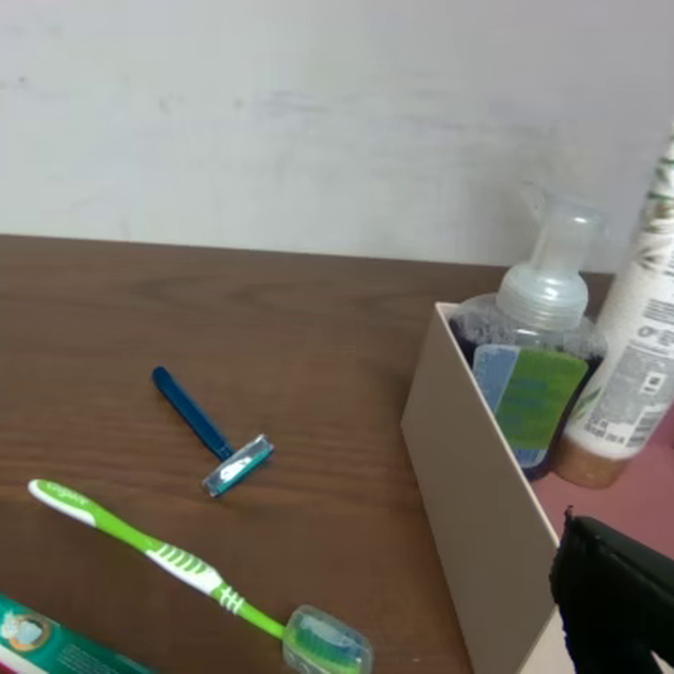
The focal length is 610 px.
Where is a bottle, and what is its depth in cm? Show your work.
Location: (530, 339)
Opposite edges: (471, 299), (599, 362)
Size in pixels = sqrt((599 - 471)^2 + (362 - 299)^2) = 143 px
Physical size: about 7.1 cm
Distance = focal length * physical size / size in pixels = 610 * 7.1 / 143 = 30.3 cm
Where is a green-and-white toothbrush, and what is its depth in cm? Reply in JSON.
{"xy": [326, 646], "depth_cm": 24.0}
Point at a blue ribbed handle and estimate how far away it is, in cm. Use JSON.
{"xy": [188, 409], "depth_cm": 37.7}
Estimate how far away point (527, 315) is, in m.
0.304
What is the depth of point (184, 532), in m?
0.306
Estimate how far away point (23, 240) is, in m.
0.585
